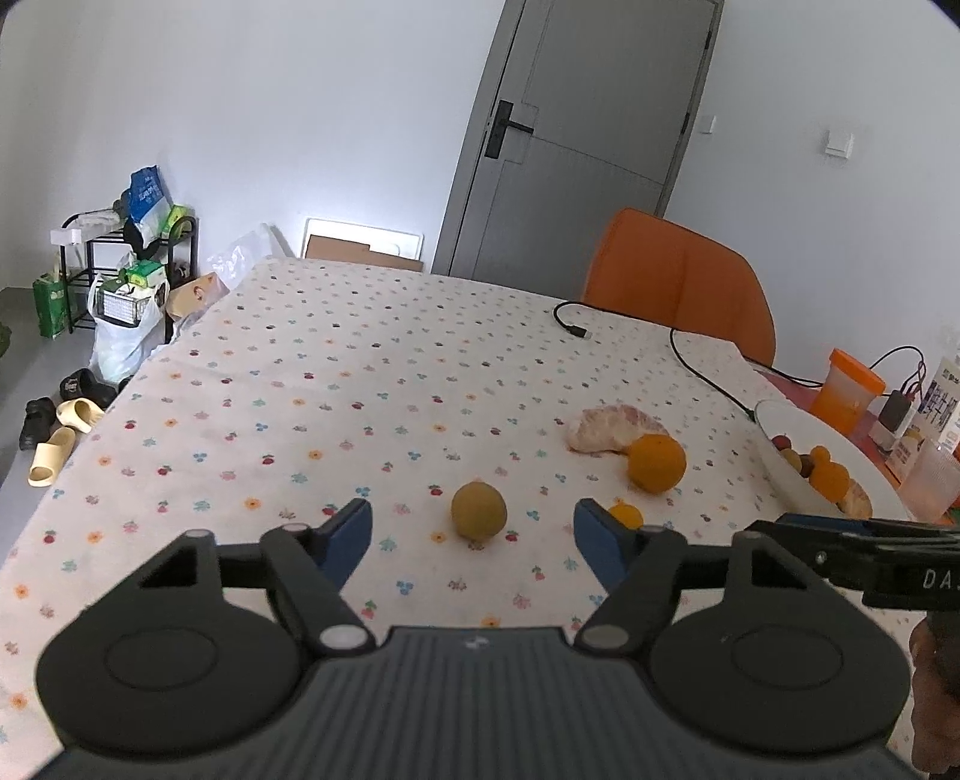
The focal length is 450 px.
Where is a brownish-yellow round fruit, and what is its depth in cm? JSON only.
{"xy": [479, 510], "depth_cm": 19.9}
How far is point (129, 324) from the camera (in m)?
1.157
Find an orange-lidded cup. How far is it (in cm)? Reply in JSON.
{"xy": [848, 390], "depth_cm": 45.4}
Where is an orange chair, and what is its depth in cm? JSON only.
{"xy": [678, 282], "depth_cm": 80.6}
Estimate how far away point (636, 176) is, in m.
1.576
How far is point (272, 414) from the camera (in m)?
0.241
